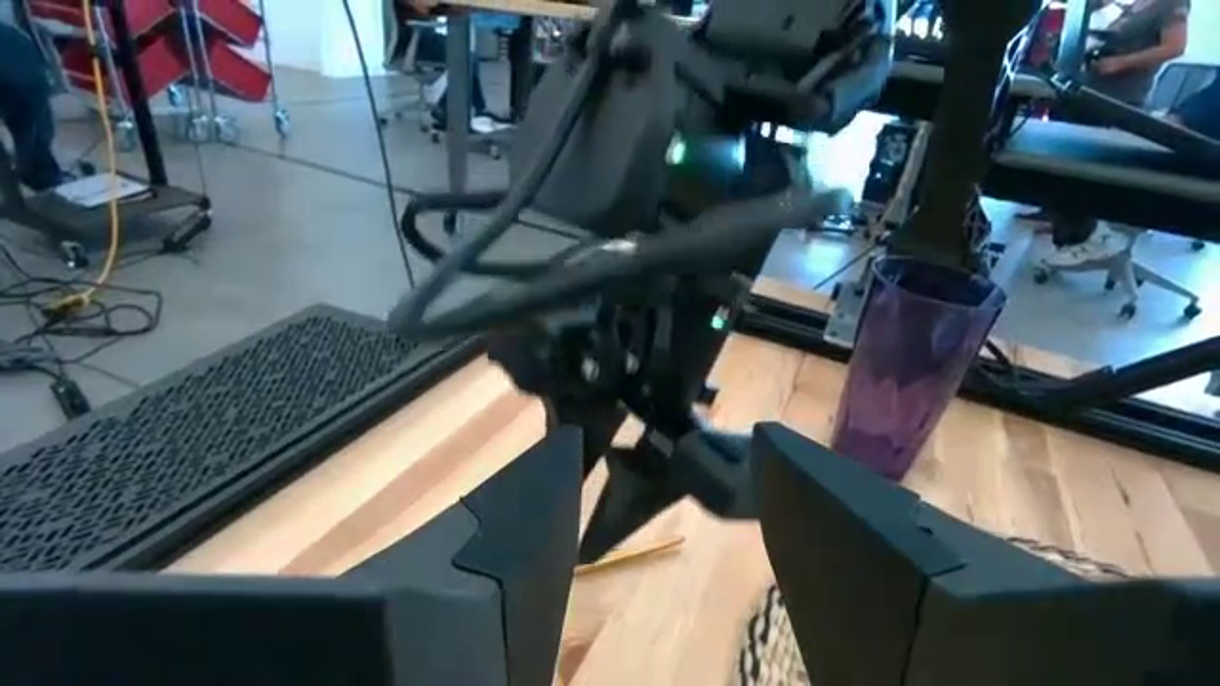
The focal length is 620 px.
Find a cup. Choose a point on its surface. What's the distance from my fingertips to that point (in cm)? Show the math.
Where the fingertips would meet: pixel (672, 457), depth ~ 11.0 cm
Cup: pixel (906, 372), depth ~ 42.6 cm
Ahead = object depth - fingertip depth = 42.6 - 11.0 = 31.6 cm
Right of the fingertips ~ 19.2 cm
Down from the fingertips ~ -0.3 cm
Straight-line distance = sqrt(ahead**2 + right**2 + down**2) = sqrt(31.6**2 + 19.2**2 + (-0.3)**2) = 37.0 cm
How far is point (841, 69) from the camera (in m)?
0.237
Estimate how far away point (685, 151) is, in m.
0.208
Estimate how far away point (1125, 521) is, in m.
0.463
